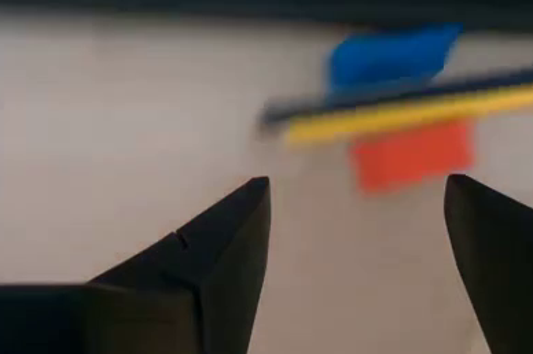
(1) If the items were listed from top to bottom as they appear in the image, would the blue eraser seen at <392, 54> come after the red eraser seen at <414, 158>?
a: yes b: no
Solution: b
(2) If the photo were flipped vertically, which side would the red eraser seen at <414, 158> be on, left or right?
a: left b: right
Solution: b
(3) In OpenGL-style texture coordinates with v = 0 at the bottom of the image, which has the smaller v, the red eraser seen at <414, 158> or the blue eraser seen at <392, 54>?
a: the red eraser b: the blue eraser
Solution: a
